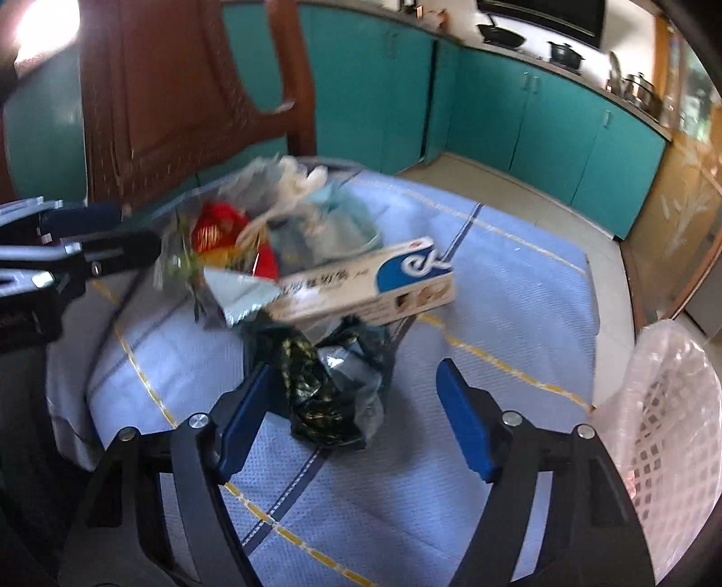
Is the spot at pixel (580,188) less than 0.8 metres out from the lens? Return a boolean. False
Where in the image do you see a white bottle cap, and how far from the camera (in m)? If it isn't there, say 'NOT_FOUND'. NOT_FOUND
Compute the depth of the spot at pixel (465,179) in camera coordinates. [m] 1.323 metres.
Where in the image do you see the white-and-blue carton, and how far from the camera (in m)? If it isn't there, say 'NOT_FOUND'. (374,280), 0.183 metres
